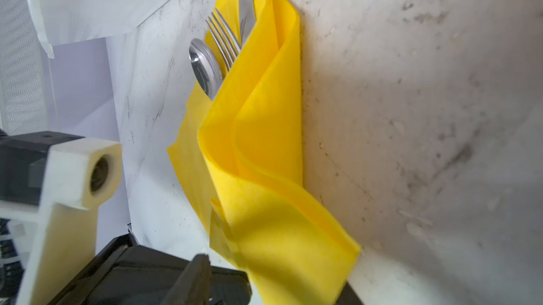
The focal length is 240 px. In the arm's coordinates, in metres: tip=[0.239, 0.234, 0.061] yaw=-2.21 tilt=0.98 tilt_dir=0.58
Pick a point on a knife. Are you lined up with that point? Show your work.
Knife: pixel (246, 10)
Going straight down, the gripper lands at: (327, 225)
Error right in the picture ≈ -0.062 m
Error up in the picture ≈ 0.106 m
Picture right, in the arm's axes = (cos(yaw), sin(yaw)) = (cos(-2.21), sin(-2.21)) = (-0.597, -0.803)
Picture up, in the arm's axes = (-sin(yaw), cos(yaw)) = (0.803, -0.597)
Move = error right · picture right + error up · picture up = -0.062 · (-0.597, -0.803) + 0.106 · (0.803, -0.597) = (0.122, -0.013) m
Target = tip + move = (0.239, 0.234) + (0.122, -0.013) = (0.361, 0.221) m
Length of the move = √(0.122² + (-0.013)²) = 0.123 m
Lined up (within 0.02 m)? 0.123 ≥ 0.02, so no
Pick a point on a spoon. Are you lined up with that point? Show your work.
Spoon: pixel (203, 61)
Going straight down, the gripper lands at: (327, 225)
Error right in the picture ≈ -0.096 m
Error up in the picture ≈ 0.079 m
Picture right, in the arm's axes = (cos(yaw), sin(yaw)) = (cos(-2.21), sin(-2.21)) = (-0.597, -0.803)
Picture up, in the arm's axes = (-sin(yaw), cos(yaw)) = (0.803, -0.597)
Move = error right · picture right + error up · picture up = -0.096 · (-0.597, -0.803) + 0.079 · (0.803, -0.597) = (0.121, 0.030) m
Target = tip + move = (0.239, 0.234) + (0.121, 0.030) = (0.360, 0.264) m
Length of the move = √(0.121² + 0.030²) = 0.125 m
Lined up (within 0.02 m)? 0.125 ≥ 0.02, so no
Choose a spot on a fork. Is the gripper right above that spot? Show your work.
Fork: pixel (227, 42)
Going straight down, the gripper lands at: (327, 225)
Error right in the picture ≈ -0.077 m
Error up in the picture ≈ 0.091 m
Picture right, in the arm's axes = (cos(yaw), sin(yaw)) = (cos(-2.21), sin(-2.21)) = (-0.597, -0.803)
Picture up, in the arm's axes = (-sin(yaw), cos(yaw)) = (0.803, -0.597)
Move = error right · picture right + error up · picture up = -0.077 · (-0.597, -0.803) + 0.091 · (0.803, -0.597) = (0.119, 0.008) m
Target = tip + move = (0.239, 0.234) + (0.119, 0.008) = (0.358, 0.242) m
Length of the move = √(0.119² + 0.008²) = 0.119 m
Lined up (within 0.02 m)? 0.119 ≥ 0.02, so no
